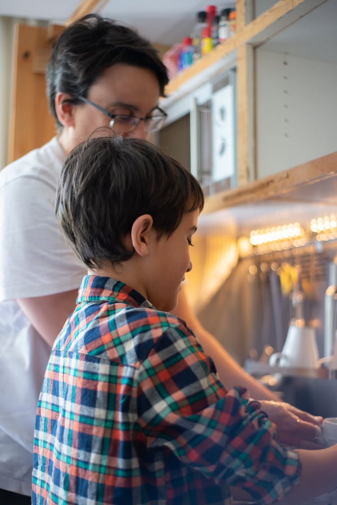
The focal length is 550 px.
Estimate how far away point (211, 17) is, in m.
1.640
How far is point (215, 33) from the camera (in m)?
1.602
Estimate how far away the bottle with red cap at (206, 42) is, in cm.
165.1
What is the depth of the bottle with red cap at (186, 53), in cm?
181.1
